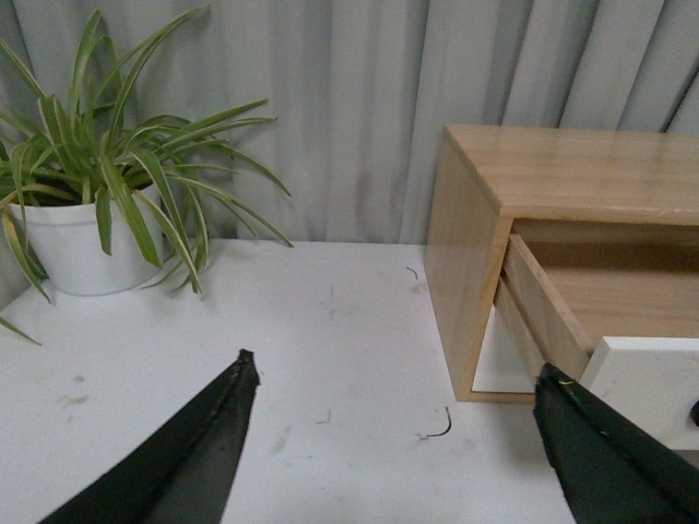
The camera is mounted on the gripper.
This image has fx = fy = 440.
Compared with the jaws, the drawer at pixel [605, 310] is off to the right.
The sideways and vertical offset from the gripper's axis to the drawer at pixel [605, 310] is 20.1 cm to the right and 13.7 cm down.
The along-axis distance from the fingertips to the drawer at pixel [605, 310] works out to 21.1 cm.
